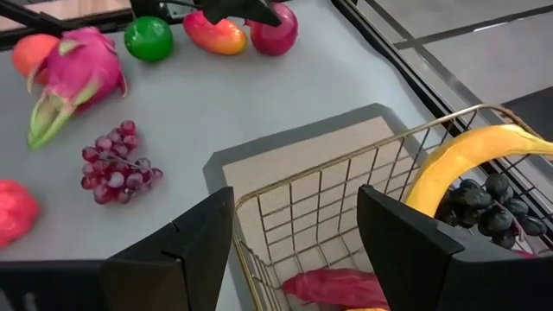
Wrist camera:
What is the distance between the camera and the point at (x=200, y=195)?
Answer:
Around 34.8cm
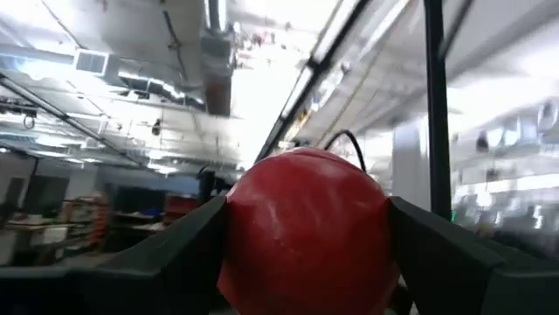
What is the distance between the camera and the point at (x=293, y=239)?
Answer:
Around 9.1cm
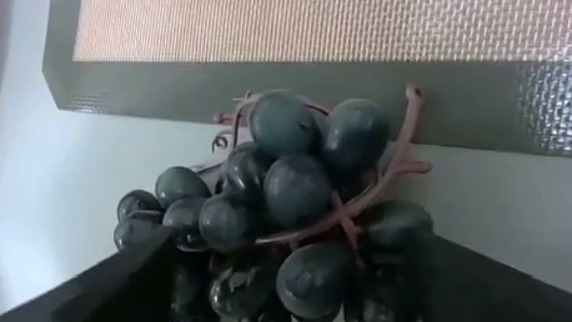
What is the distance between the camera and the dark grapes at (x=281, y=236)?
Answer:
Around 11.0cm
